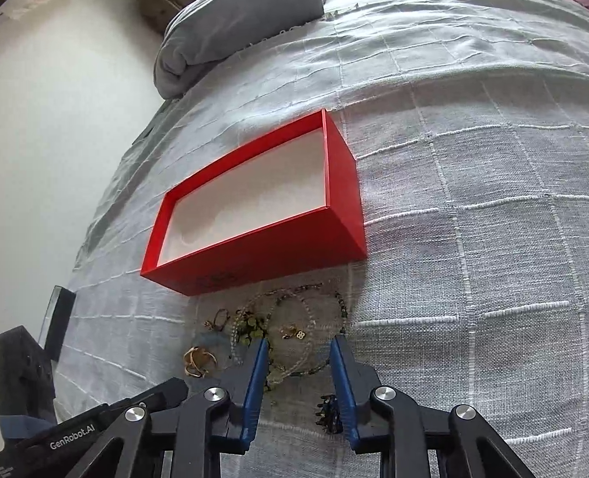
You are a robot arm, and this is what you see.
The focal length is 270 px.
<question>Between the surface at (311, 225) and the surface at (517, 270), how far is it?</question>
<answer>120 mm</answer>
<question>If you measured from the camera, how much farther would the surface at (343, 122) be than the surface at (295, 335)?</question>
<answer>77 mm</answer>
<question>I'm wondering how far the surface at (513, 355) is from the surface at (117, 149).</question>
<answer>1805 mm</answer>
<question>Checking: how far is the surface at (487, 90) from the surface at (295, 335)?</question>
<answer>268 mm</answer>
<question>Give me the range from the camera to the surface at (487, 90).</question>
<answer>171 mm</answer>
